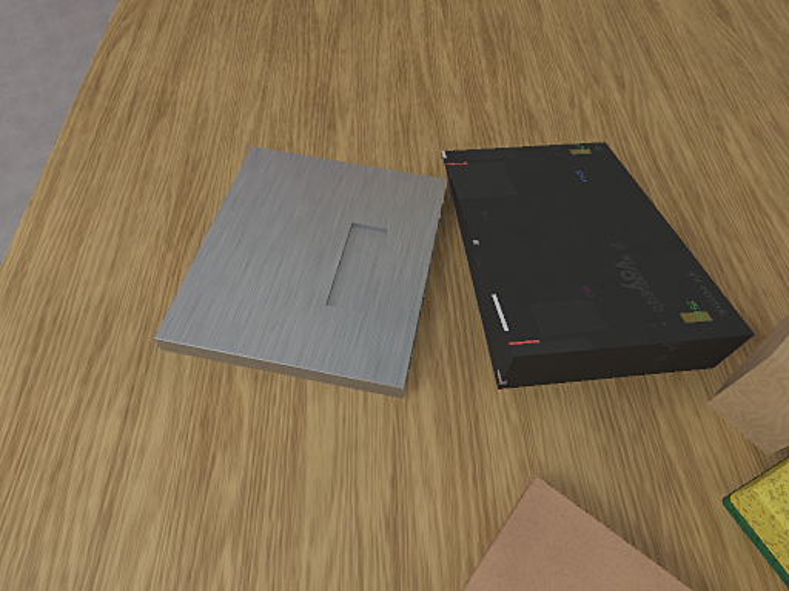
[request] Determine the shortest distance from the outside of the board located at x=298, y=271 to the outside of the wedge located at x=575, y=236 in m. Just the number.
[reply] 0.004
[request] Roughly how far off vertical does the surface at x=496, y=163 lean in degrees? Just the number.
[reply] 78
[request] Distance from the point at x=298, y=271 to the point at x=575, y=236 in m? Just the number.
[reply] 0.165
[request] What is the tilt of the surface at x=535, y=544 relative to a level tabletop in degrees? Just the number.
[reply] 0
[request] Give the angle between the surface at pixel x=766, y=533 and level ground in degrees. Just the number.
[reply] 89
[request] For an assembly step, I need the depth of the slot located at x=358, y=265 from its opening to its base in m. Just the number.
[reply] 0.004
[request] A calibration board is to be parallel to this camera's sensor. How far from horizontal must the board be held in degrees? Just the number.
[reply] 33
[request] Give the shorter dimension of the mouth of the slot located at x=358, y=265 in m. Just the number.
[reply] 0.023
